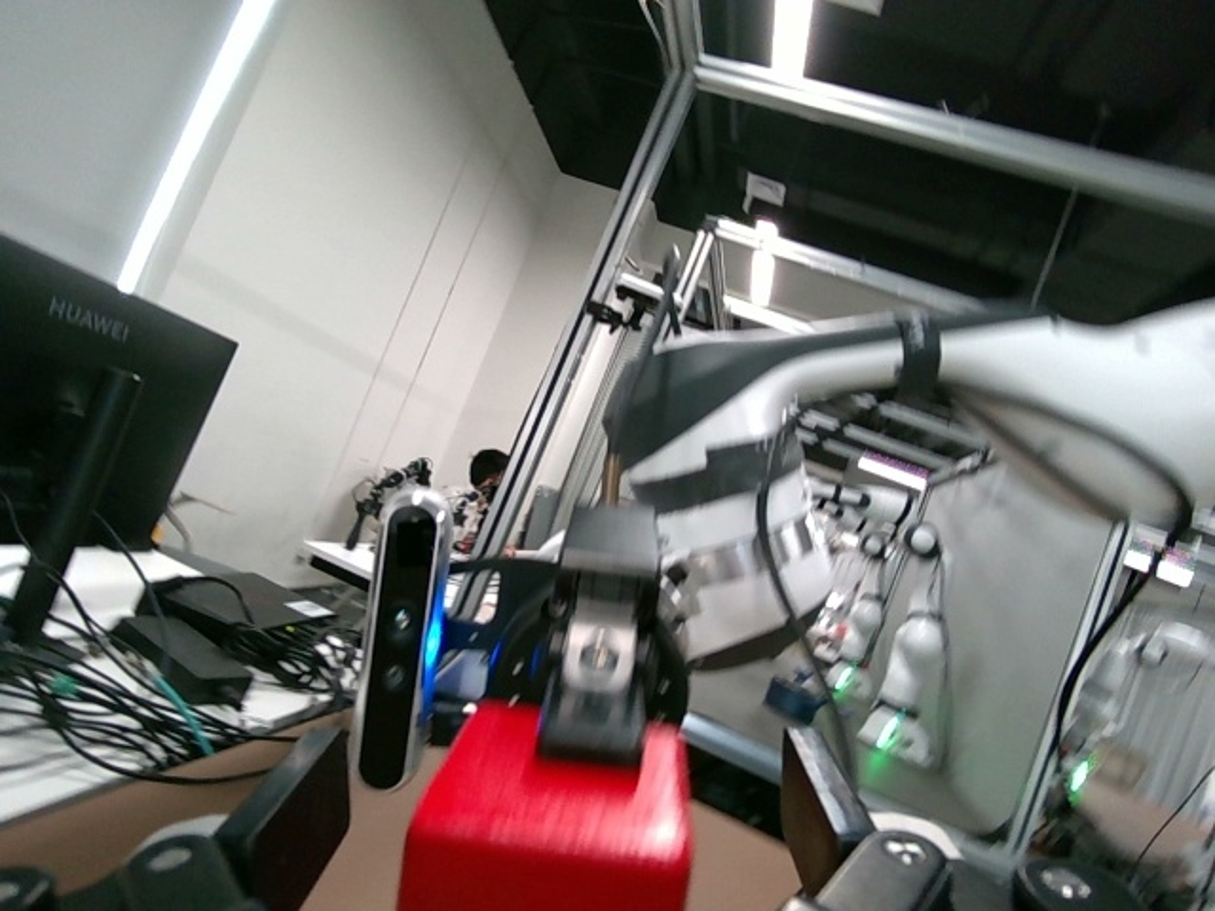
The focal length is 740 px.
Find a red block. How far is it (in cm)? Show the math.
Position in the image: (517, 830)
Endpoints: (418, 806), (688, 806)
Apparent size = 688 - 418 = 270 px
Real size ~ 8.3 cm
Depth = focal length * real size / apparent size = 740 * 8.3 / 270 = 22.7 cm
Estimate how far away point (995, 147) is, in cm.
136.1
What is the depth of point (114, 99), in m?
2.392
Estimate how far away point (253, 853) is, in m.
0.113
